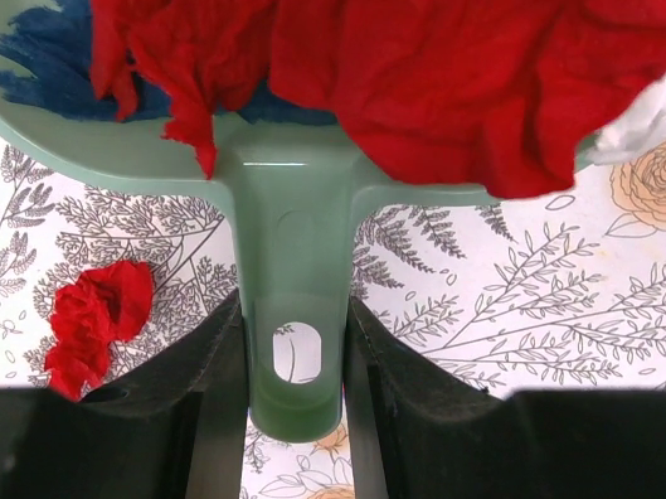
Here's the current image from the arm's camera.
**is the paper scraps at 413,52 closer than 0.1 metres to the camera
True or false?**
true

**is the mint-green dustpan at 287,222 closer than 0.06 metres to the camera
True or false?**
false

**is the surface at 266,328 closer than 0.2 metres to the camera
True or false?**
true

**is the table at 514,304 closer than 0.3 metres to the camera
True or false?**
true

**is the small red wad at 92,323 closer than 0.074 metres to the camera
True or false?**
false

